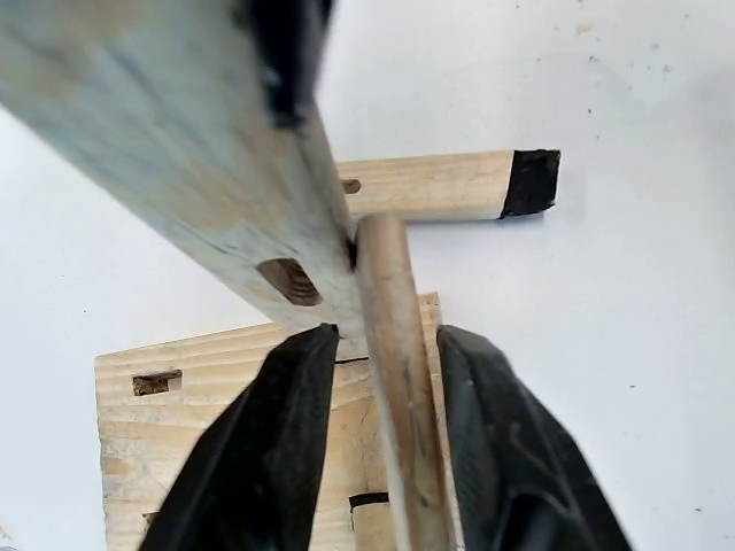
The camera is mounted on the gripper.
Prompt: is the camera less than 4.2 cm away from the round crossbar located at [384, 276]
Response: No.

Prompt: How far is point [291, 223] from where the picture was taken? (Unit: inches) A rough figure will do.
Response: Relative to the camera, point [291, 223] sits at a depth of 3 in.

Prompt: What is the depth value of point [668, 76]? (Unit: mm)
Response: The range from the camera to point [668, 76] is 208 mm.

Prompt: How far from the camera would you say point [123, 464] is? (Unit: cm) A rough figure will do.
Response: The distance between the lens and point [123, 464] is 21 cm.

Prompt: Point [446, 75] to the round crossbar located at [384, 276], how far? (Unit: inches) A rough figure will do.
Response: The segment joining point [446, 75] and the round crossbar located at [384, 276] has a length of 9 in.

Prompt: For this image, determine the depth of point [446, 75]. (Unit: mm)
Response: The range from the camera to point [446, 75] is 237 mm.

